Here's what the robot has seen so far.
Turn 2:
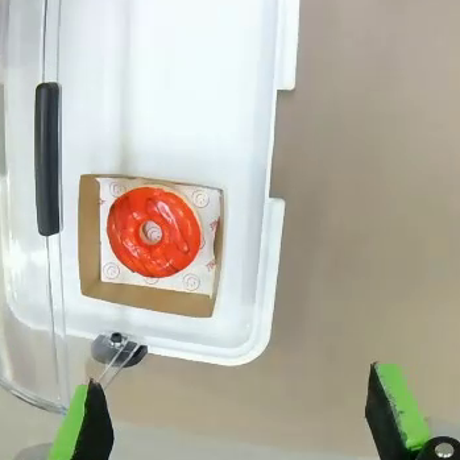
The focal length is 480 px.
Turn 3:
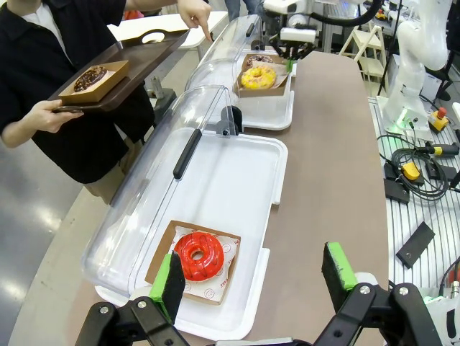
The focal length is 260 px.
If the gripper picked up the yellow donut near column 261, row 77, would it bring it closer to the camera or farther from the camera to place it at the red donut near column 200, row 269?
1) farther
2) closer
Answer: 2
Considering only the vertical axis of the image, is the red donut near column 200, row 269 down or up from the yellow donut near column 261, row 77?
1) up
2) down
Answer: 2
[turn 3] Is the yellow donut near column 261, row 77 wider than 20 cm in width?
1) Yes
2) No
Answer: 2
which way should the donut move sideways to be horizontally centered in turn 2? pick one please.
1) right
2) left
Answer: 1
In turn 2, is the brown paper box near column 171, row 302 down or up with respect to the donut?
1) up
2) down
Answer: 2
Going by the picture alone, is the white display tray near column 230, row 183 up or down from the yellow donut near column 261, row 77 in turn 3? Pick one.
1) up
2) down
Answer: 2
